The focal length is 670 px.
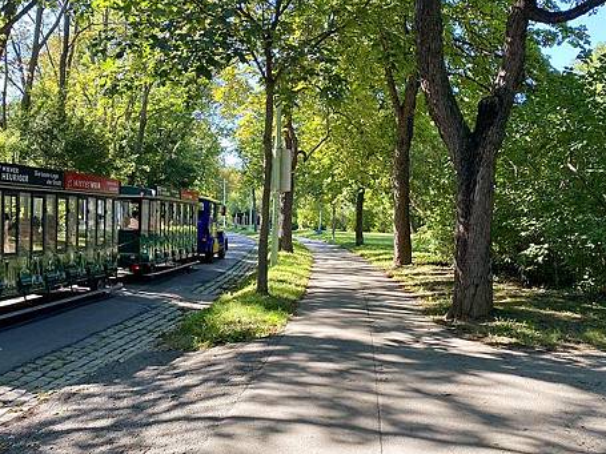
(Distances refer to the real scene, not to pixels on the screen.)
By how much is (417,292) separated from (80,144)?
47.9ft

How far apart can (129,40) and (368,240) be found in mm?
48250

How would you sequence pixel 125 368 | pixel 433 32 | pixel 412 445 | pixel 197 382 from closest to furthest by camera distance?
1. pixel 412 445
2. pixel 197 382
3. pixel 125 368
4. pixel 433 32

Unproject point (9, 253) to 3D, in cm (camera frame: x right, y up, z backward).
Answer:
(-610, -56, -1391)

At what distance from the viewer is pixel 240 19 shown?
1389 centimetres

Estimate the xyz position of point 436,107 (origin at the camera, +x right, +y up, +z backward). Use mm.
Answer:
(2316, 2083, -11799)

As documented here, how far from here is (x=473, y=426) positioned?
237 inches

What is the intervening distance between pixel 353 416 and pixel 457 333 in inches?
191

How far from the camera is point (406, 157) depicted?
23.6 m

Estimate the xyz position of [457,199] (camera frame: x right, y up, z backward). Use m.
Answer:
(2.70, 0.49, -11.80)

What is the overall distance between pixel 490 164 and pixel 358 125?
56.6ft

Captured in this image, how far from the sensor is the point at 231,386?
24.6 ft

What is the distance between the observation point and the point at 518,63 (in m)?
11.6

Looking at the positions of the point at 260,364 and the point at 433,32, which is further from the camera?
the point at 433,32

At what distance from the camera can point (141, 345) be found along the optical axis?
11.7 meters

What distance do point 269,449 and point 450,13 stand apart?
46.5ft

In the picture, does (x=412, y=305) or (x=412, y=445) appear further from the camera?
(x=412, y=305)

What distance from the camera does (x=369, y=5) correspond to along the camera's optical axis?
1446cm

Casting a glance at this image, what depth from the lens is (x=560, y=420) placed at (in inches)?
246

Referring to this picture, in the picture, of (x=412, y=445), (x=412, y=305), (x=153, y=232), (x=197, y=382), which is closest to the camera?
(x=412, y=445)

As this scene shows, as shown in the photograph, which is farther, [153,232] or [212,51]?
[153,232]

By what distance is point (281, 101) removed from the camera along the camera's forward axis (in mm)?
14211

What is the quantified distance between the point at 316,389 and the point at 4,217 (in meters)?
9.27
